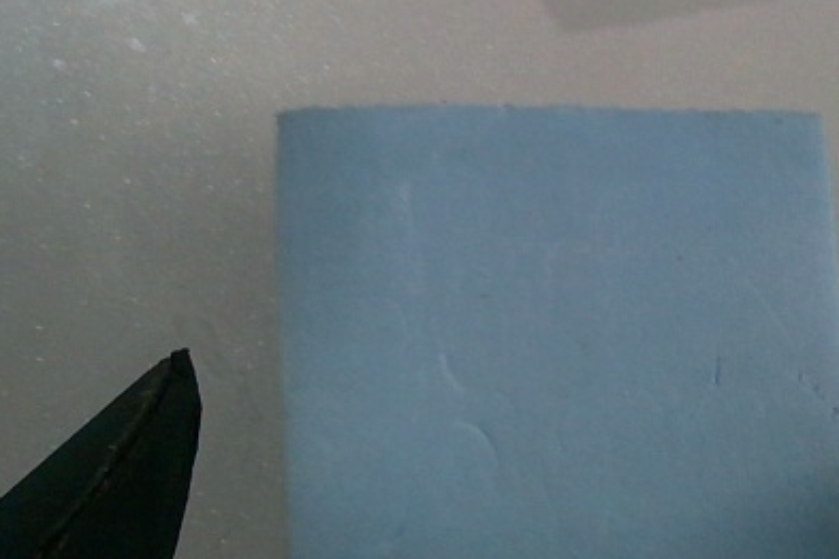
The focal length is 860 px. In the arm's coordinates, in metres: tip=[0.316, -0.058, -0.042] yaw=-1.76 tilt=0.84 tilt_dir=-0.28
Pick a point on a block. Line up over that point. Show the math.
Block: pixel (566, 438)
Going straight down, the gripper lands at: (520, 343)
Error right in the picture: about 0.001 m
Error up in the picture: about -0.010 m
Picture right, in the arm's axes = (cos(yaw), sin(yaw)) = (cos(-1.76), sin(-1.76)) = (-0.188, -0.982)
Picture up, in the arm's axes = (-sin(yaw), cos(yaw)) = (0.982, -0.188)
Move = error right * picture right + error up * picture up = 0.001 * (-0.188, -0.982) + (-0.010) * (0.982, -0.188) = (-0.010, 0.001) m
Target = tip + move = (0.316, -0.058) + (-0.010, 0.001) = (0.306, -0.057) m
Length of the move = sqrt((-0.010)^2 + 0.001^2) = 0.010 m
Lined up before moving (within 0.02 m)? 0.010 < 0.02, so yes
